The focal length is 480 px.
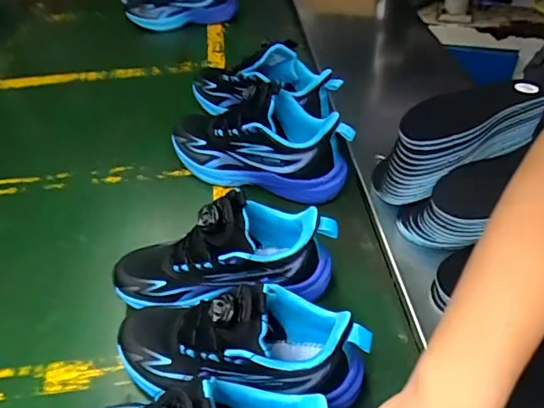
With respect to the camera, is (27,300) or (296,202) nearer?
(27,300)

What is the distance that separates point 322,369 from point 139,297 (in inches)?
8.52

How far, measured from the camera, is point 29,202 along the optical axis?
0.676 m

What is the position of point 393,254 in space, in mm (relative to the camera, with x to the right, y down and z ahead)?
(143, 59, 563)

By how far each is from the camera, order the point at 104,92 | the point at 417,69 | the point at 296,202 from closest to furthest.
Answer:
the point at 296,202 < the point at 104,92 < the point at 417,69

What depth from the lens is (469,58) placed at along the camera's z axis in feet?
4.339

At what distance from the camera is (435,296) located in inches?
19.03

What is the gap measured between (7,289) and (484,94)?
2.025 feet

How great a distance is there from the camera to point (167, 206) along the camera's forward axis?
654 mm

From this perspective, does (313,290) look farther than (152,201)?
No

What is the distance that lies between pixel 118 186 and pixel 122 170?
0.034m

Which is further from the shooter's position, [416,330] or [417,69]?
[417,69]

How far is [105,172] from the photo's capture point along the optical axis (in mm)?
703

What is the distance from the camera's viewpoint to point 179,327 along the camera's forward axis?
439 mm

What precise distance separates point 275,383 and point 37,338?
0.929 ft

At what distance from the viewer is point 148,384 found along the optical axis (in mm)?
440

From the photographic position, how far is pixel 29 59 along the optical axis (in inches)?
62.74

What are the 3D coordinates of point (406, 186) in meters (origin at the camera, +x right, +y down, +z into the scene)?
(0.150, -0.019, 0.534)

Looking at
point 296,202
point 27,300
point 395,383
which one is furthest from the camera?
point 296,202

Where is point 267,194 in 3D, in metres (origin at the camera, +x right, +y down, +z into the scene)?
(-0.006, -0.012, 0.650)

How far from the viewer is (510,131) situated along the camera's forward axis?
573mm

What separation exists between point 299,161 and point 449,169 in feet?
0.575

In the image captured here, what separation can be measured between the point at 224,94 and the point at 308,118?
0.185m
